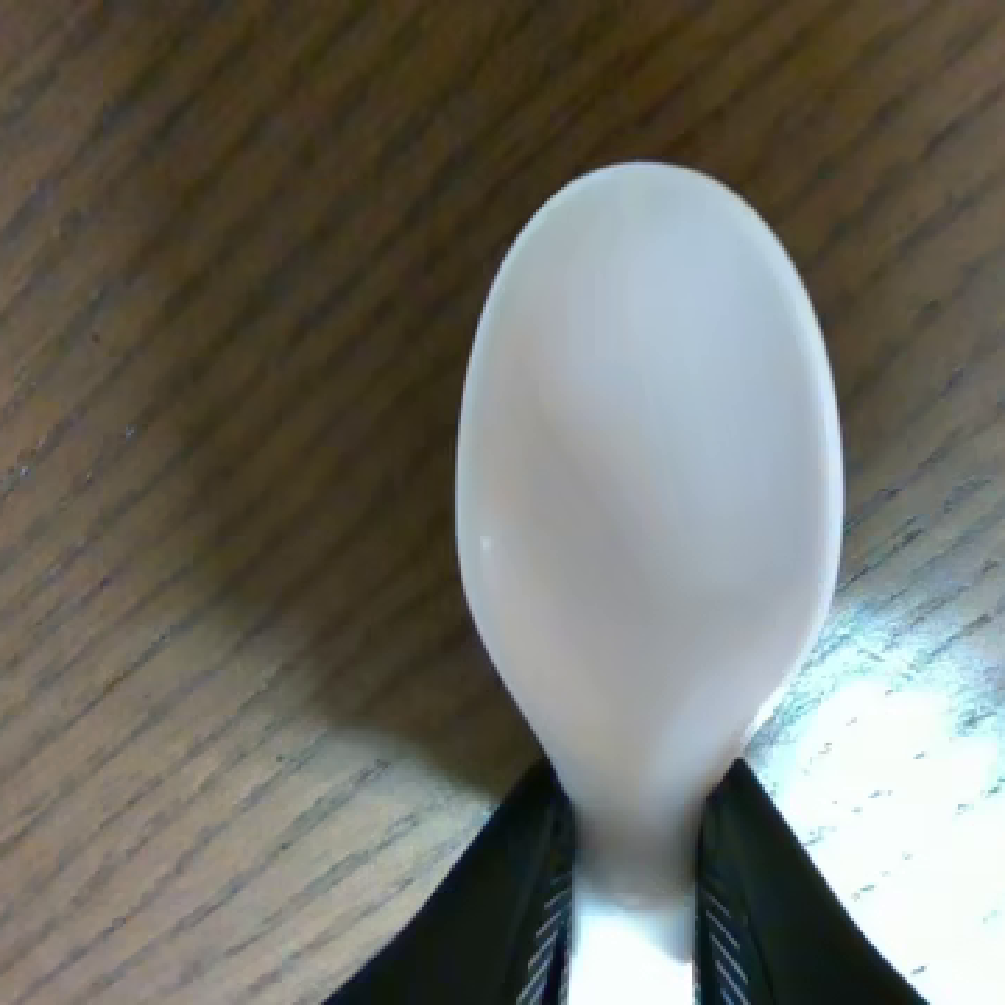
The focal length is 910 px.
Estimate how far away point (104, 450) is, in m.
0.083
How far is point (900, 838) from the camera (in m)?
0.096
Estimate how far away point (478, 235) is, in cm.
7.6
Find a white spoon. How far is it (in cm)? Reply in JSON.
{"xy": [649, 417], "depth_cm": 7.6}
